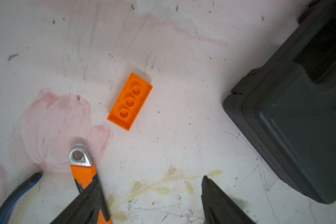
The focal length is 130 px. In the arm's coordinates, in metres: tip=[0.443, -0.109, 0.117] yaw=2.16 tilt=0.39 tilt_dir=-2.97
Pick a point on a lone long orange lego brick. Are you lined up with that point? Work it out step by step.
Lone long orange lego brick: at (130, 101)
Where the gripper would land: (140, 143)
Gap right in the image ≈ -0.014 m
Gap up in the image ≈ 0.056 m
Image right, in the arm's axes = (cos(yaw), sin(yaw)) = (cos(2.16), sin(2.16)) = (-0.556, 0.831)
Image up, in the arm's axes = (-sin(yaw), cos(yaw)) = (-0.831, -0.556)
Move = gap right × image right + gap up × image up = -0.014 × (-0.556, 0.831) + 0.056 × (-0.831, -0.556) = (-0.039, -0.043) m
New position = tip + move = (0.443, -0.109) + (-0.039, -0.043) = (0.404, -0.152) m
Length of the move = √((-0.039)² + (-0.043)²) = 0.058 m
Lined up (within 0.02 m)? 0.058 ≥ 0.02, so no
